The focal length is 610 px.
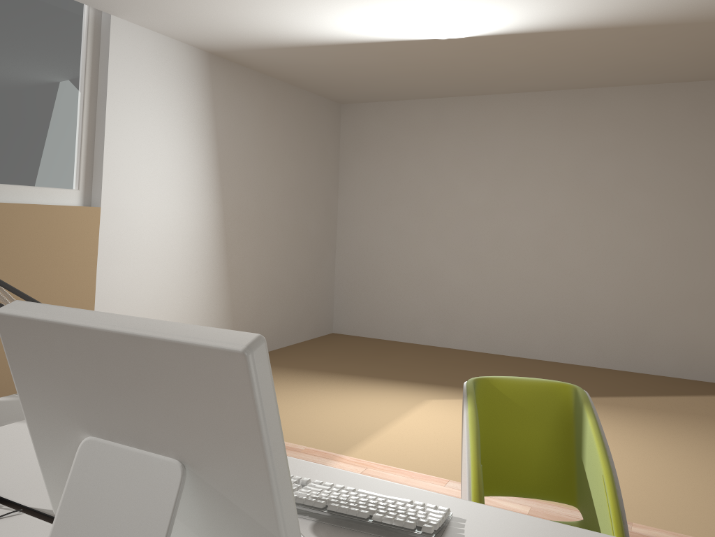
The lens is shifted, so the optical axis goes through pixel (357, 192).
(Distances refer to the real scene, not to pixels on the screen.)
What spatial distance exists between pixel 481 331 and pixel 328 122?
109 inches

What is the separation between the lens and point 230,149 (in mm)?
5361

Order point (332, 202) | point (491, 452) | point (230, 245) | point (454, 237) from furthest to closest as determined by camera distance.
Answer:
point (332, 202) > point (454, 237) > point (230, 245) > point (491, 452)

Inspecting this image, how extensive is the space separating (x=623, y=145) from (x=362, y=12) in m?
3.09

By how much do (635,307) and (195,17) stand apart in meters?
4.50

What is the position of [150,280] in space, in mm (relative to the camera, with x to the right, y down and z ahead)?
(-1537, 655, 4563)

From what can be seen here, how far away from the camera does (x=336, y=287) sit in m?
7.03

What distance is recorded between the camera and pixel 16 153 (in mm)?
3741

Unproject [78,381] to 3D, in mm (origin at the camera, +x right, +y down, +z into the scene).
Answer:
(-388, 262, 854)

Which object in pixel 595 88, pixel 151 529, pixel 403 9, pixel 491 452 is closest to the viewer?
pixel 151 529

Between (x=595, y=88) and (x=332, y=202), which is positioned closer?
(x=595, y=88)

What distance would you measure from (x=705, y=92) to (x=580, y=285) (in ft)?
6.74

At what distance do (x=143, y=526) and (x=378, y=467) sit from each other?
263cm

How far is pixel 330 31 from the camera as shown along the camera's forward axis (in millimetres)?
4433

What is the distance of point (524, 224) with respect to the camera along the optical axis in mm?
6111

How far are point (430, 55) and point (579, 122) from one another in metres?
1.88

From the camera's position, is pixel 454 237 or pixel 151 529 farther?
pixel 454 237

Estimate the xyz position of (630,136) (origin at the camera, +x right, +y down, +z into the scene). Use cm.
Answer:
(254, -52, 571)

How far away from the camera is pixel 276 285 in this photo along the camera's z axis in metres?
6.02

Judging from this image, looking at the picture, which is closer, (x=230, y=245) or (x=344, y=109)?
(x=230, y=245)

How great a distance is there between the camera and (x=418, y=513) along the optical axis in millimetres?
1165

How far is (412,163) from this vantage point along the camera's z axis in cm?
670

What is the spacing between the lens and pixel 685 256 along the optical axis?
5450mm
